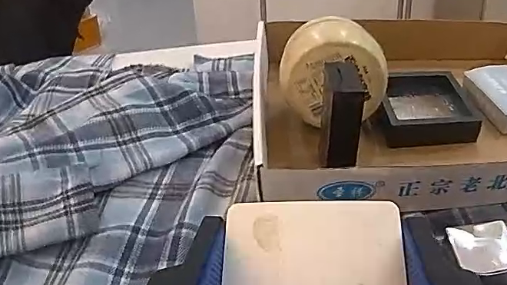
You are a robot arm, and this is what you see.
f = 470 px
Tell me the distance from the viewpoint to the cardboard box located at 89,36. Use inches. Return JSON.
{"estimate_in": 82.1}

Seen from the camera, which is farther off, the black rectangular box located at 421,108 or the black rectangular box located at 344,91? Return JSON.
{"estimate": "black rectangular box located at 421,108"}

